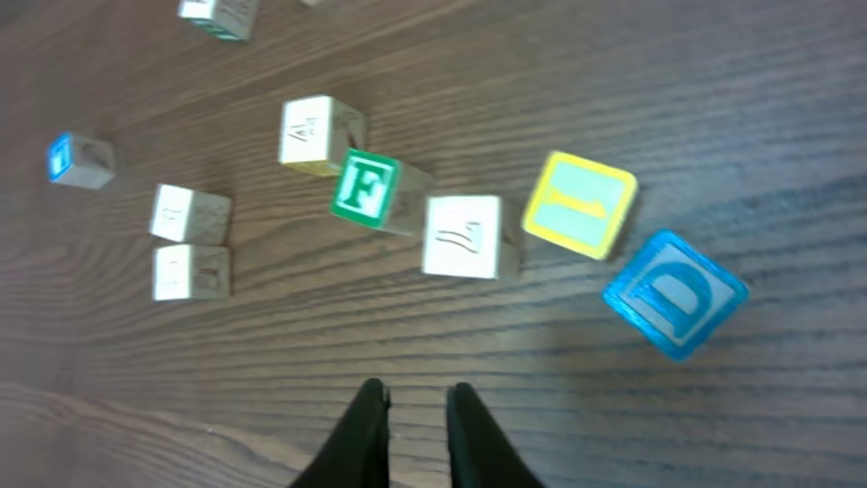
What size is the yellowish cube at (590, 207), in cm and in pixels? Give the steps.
Actual size ~ 3.0 cm
Opposite edges: (537, 186), (624, 220)
Size in the image = sqrt((624 - 537)**2 + (220 - 186)**2) = 93 px
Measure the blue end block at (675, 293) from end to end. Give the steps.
Actual size ~ 2.9 cm
Opposite edges: (643, 332), (707, 257)
Size in the image = sqrt((707 - 643)**2 + (332 - 257)**2) = 99 px
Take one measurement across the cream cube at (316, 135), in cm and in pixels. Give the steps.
Actual size ~ 4.2 cm
Opposite edges: (281, 135), (366, 135)
Size in the image = 366 - 281 = 85 px
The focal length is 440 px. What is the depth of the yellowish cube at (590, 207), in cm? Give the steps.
Distance = focal length * actual size / size in the image = 440 * 3.0 / 93 = 14.2 cm
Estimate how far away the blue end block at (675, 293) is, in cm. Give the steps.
Distance = focal length * actual size / size in the image = 440 * 2.9 / 99 = 12.9 cm
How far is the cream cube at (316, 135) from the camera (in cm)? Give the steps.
Distance = focal length * actual size / size in the image = 440 * 4.2 / 85 = 21.7 cm
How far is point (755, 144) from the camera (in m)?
0.15
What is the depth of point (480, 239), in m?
0.16
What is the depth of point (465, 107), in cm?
20.4
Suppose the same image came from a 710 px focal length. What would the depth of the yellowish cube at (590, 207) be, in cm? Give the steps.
Distance = focal length * actual size / size in the image = 710 * 3.0 / 93 = 22.9 cm
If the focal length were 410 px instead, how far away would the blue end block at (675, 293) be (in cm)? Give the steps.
Distance = focal length * actual size / size in the image = 410 * 2.9 / 99 = 12.0 cm
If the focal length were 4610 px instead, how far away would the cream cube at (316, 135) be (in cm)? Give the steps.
Distance = focal length * actual size / size in the image = 4610 * 4.2 / 85 = 227.8 cm
